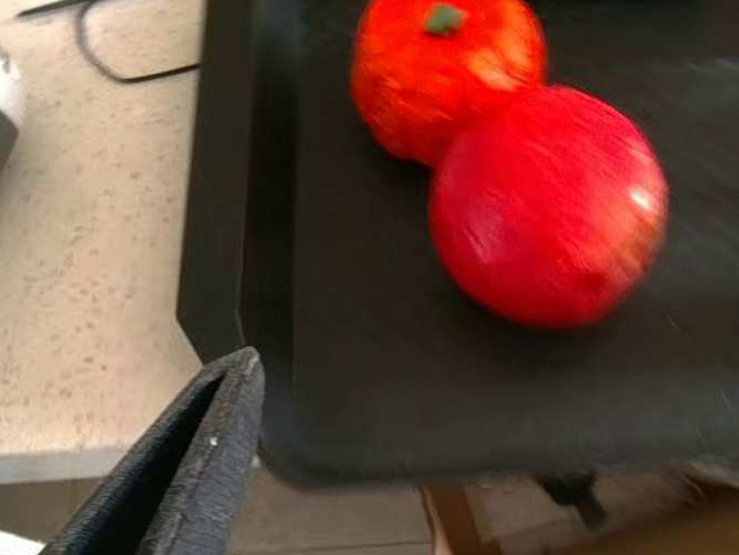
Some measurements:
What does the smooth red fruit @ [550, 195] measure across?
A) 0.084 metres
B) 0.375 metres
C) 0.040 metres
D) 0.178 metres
A)
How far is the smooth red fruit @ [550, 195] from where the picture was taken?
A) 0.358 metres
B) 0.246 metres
B)
